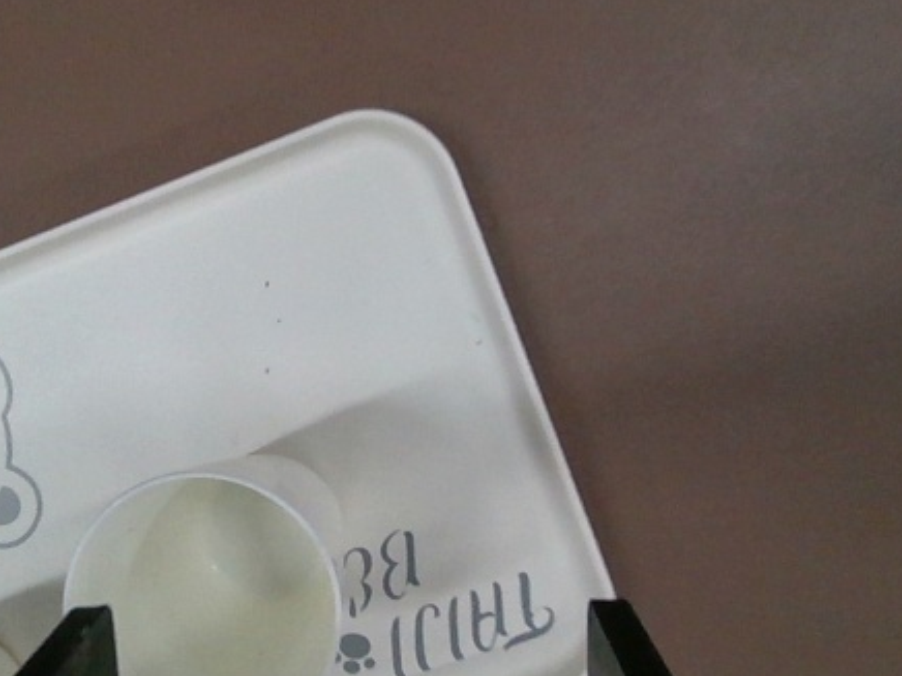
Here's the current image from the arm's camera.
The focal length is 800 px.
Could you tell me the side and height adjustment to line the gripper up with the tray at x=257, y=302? left by 4.2 centimetres, up by 5.3 centimetres
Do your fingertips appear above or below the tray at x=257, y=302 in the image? below
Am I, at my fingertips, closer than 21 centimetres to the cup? yes
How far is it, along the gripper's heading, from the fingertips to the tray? 13.8 centimetres
